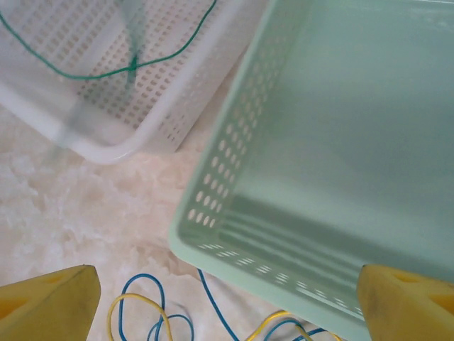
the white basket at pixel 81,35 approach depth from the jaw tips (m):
0.331
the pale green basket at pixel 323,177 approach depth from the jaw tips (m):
0.163
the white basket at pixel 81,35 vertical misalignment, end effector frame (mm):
up by 77
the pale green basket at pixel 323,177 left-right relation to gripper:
right
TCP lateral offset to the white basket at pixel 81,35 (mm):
left by 188
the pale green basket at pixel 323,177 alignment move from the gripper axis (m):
right by 0.090 / down by 0.044
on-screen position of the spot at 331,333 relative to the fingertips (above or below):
below
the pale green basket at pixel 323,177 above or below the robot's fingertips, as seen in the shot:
above
